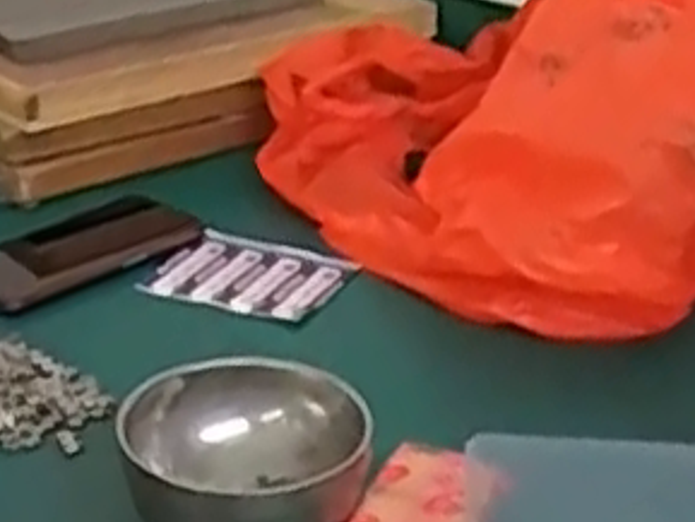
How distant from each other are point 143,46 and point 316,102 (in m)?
0.18

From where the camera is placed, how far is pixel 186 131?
101.2 cm

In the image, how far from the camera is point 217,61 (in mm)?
1010

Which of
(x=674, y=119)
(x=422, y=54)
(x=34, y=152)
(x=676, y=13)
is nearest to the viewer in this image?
(x=674, y=119)

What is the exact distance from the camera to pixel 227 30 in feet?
3.70

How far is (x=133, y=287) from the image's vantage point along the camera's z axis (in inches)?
32.68

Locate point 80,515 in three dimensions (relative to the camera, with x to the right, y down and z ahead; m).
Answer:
(-0.124, 0.119, 0.625)

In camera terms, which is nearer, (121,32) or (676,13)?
(676,13)

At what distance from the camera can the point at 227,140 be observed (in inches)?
40.66

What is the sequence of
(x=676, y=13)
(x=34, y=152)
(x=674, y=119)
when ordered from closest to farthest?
(x=674, y=119), (x=676, y=13), (x=34, y=152)

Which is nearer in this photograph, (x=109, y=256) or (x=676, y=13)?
(x=676, y=13)

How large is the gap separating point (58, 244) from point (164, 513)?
1.384 feet

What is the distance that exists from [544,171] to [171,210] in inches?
13.65

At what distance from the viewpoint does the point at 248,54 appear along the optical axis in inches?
41.26

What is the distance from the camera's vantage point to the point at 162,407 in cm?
61.8

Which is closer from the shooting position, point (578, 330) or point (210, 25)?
point (578, 330)

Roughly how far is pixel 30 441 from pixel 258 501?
17.7 cm

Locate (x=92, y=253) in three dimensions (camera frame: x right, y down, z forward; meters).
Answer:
(-0.184, -0.005, 0.971)

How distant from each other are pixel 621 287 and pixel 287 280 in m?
0.21

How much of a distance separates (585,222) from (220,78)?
1.227 feet

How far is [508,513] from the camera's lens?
23.01 inches

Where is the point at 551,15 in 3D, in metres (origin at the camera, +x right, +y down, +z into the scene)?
(0.125, -0.151, 0.849)

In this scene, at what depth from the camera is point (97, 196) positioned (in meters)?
0.98
